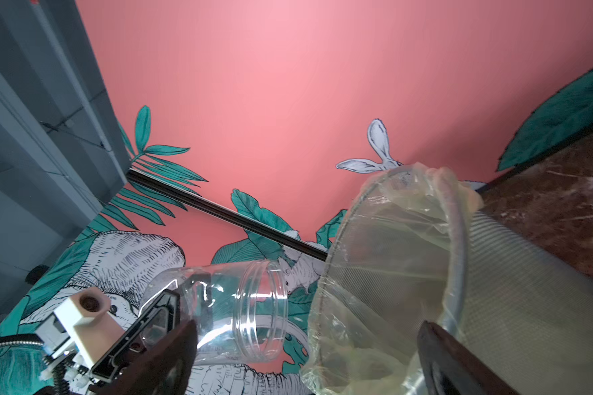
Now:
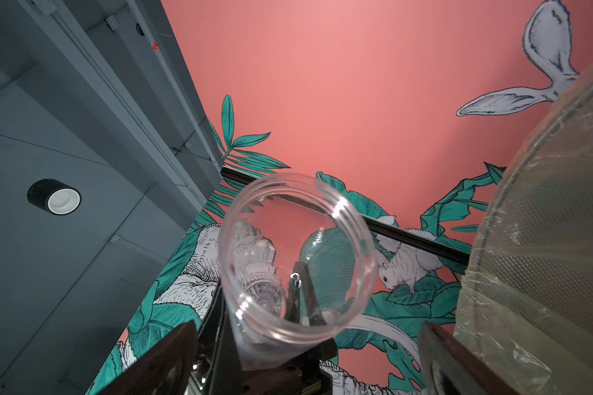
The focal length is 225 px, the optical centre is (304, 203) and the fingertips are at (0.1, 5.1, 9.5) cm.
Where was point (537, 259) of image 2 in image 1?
[355, 269]
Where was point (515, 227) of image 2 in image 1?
[346, 251]
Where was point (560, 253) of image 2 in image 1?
[364, 266]
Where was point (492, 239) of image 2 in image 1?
[335, 258]
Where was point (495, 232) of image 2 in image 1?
[336, 253]
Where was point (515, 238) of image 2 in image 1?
[345, 257]
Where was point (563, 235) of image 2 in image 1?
[366, 256]
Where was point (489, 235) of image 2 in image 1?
[334, 255]
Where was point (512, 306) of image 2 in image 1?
[338, 297]
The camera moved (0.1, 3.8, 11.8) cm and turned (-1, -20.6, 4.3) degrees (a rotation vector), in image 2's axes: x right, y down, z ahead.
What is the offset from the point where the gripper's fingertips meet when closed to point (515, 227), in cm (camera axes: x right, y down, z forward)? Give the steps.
Match in image 1: (346, 251)
Lens distortion: small
Without the rotation = (346, 251) rotated by (1, 20.6, -4.3) degrees = (444, 247)
Parallax in x = 444 - 515 = -71 px
Pixels from centre = 444 - 304 = 140 px
Depth = (focal length * move right - pixels from centre * move ahead) / parallax = (225 * 0.1 - 140 * 11.8) / (-71) = (22.5 - 1652) / (-71) = -1629.5 / (-71) = 23.0 cm
Right of the camera ≈ 21.6 cm
Down from the camera ≈ 2.2 cm
Offset = (right, down, depth) - fingertips = (21.6, 2.2, 23.0) - (0.1, 5.1, 9.5) = (21.5, -2.9, 13.5) cm
Between the fingers? no
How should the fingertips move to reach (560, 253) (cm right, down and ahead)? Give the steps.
Match in image 1: (364, 266)
Lens distortion: small
Without the rotation = (364, 266) rotated by (1, 20.6, -4.3) degrees = (470, 264)
Parallax in x = 470 - 560 = -90 px
Pixels from centre = 470 - 304 = 166 px
Depth = (focal length * move right - pixels from centre * move ahead) / parallax = (225 * 0.1 - 166 * 11.8) / (-90) = (22.5 - 1958.8) / (-90) = -1936.3 / (-90) = 21.5 cm
Right of the camera ≈ 24.5 cm
Down from the camera ≈ 4.4 cm
Offset = (right, down, depth) - fingertips = (24.5, 4.4, 21.5) - (0.1, 5.1, 9.5) = (24.4, -0.7, 12.0) cm
Between the fingers? no
